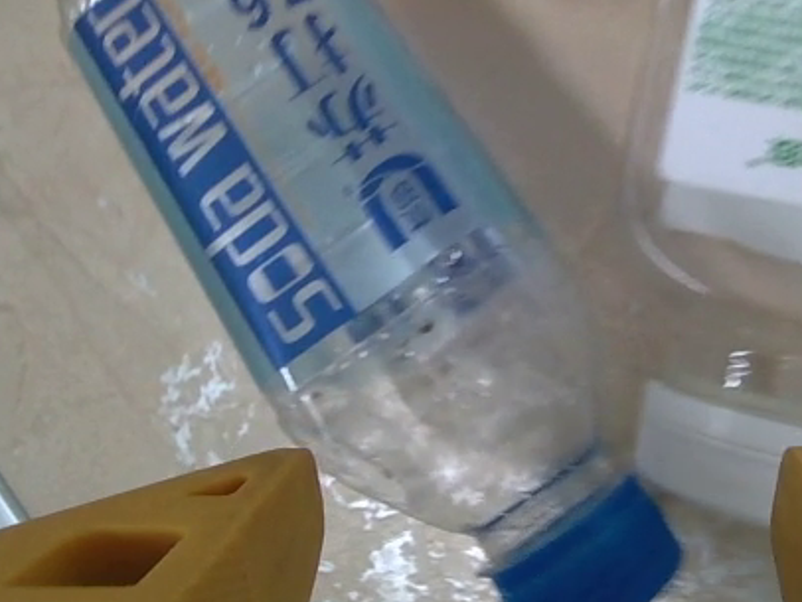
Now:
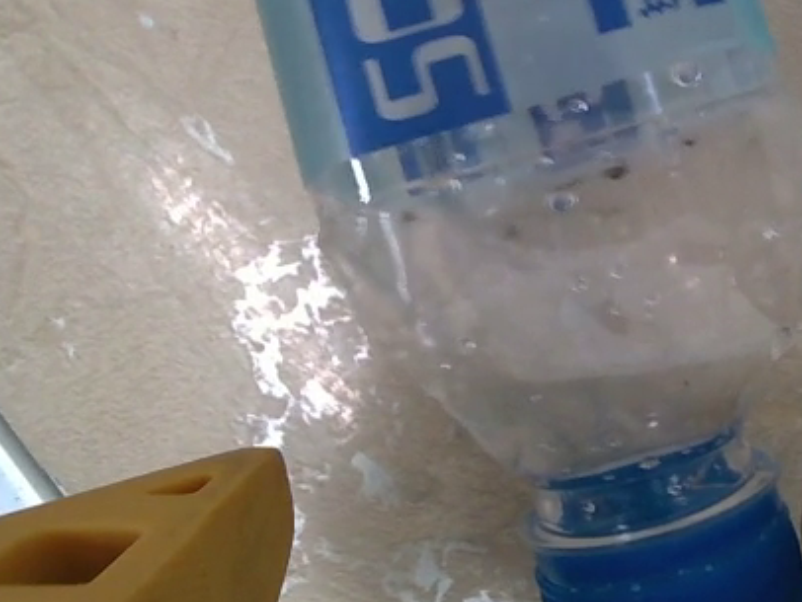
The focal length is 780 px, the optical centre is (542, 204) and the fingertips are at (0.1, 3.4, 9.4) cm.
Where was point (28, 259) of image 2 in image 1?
[26, 374]
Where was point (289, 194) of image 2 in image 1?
[193, 320]
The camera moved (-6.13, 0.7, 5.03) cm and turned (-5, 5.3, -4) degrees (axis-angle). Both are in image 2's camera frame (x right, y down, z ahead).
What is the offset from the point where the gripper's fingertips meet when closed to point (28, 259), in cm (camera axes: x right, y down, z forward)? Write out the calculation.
Match in image 1: (26, 374)
Lens distortion: small
With the camera's turn undone = (26, 374) rotated by (5, -5.3, 4) degrees = (-86, 272)
Shift in x = -86 − 28 = -114 px
Pixels from centre = -86 − 542 = -628 px
Depth = (focal length × move right − pixels from centre × move ahead) / shift = (780 × (-6.13) − (-628) × 5.03) / (-114) = (-4781.4 − (-3158.84)) / (-114) = -1622.56 / (-114) = 14.2 cm
Right of the camera = (x − centre x) × depth / focal length = (28 − 542) × 14.2 / 780 = -9.4 cm
Down from the camera = (y − centre y) × depth / focal length = (259 − 204) × 14.2 / 780 = 1.0 cm
From the fingertips = (right, down, depth) − fingertips = (-9.4, 1.0, 14.2) − (0.1, 3.4, 9.4) = (-9.5, -2.4, 4.8) cm
Between the fingers? no
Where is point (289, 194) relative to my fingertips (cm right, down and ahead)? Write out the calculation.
Match in image 1: (193, 320)
Lens distortion: small
With the camera's turn undone = (193, 320) rotated by (5, -5.3, 4) degrees = (100, 227)
Shift in x = 100 − 289 = -189 px
Pixels from centre = 100 − 542 = -442 px
Depth = (focal length × move right − pixels from centre × move ahead) / shift = (780 × (-6.13) − (-442) × 5.03) / (-189) = (-4781.4 − (-2223.26)) / (-189) = -2558.14 / (-189) = 13.5 cm
Right of the camera = (x − centre x) × depth / focal length = (289 − 542) × 13.5 / 780 = -4.4 cm
Down from the camera = (y − centre y) × depth / focal length = (194 − 204) × 13.5 / 780 = -0.2 cm
From the fingertips = (right, down, depth) − fingertips = (-4.4, -0.2, 13.5) − (0.1, 3.4, 9.4) = (-4.5, -3.6, 4.1) cm
Between the fingers? no
